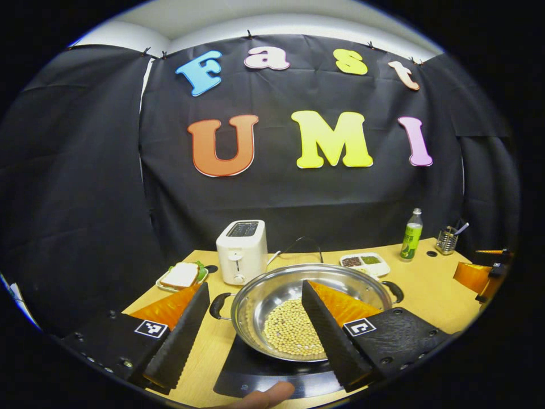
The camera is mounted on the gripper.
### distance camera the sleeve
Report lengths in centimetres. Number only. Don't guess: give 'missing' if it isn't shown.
missing

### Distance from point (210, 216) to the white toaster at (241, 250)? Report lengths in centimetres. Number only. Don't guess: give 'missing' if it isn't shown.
36.6

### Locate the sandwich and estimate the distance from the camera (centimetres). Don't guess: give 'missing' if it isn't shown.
(180, 276), 43.0 cm

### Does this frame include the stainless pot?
Yep.

